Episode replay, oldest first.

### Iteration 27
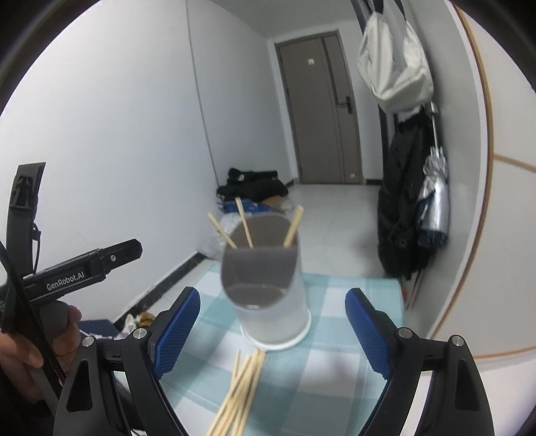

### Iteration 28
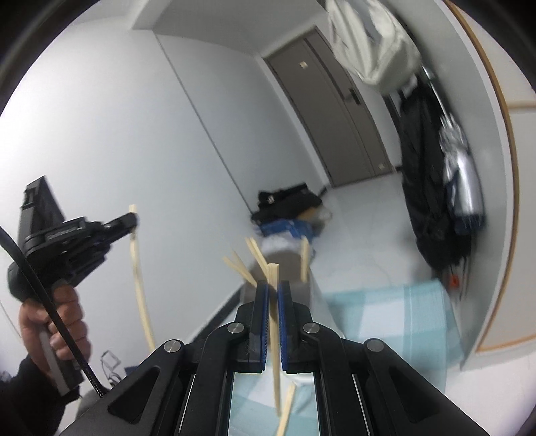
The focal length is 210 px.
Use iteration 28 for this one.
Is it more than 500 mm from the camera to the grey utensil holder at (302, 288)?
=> no
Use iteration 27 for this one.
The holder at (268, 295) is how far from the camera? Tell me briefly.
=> It's roughly 250 mm from the lens.
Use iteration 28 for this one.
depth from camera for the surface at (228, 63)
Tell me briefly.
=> That's 1624 mm.
